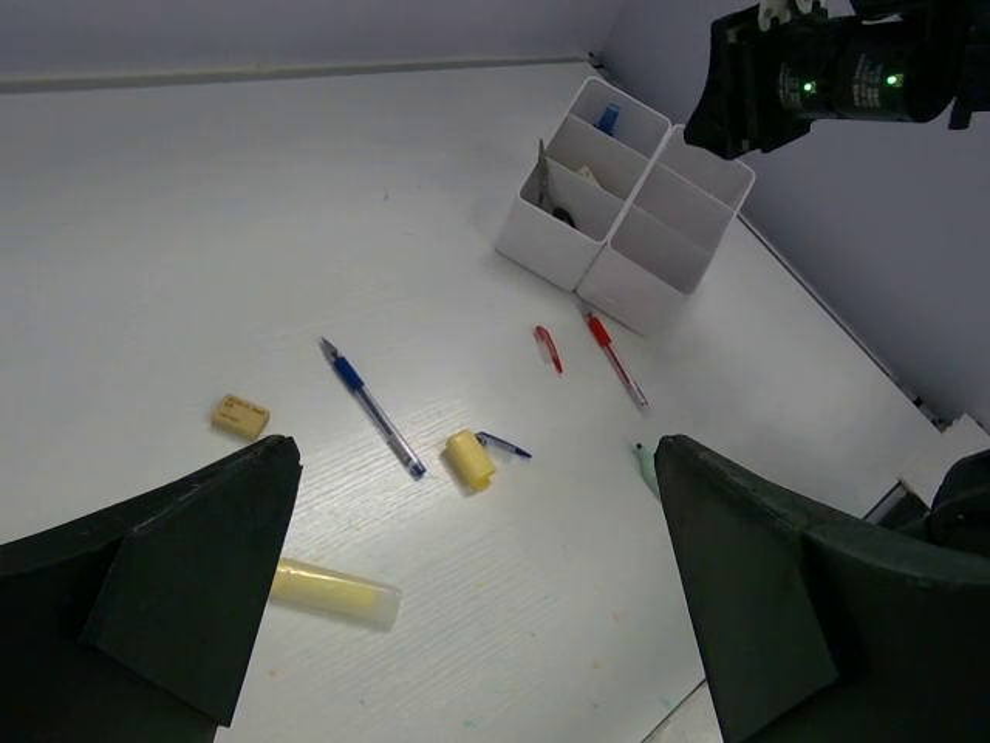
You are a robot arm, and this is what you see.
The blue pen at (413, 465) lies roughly 304 millimetres from the fingertips.
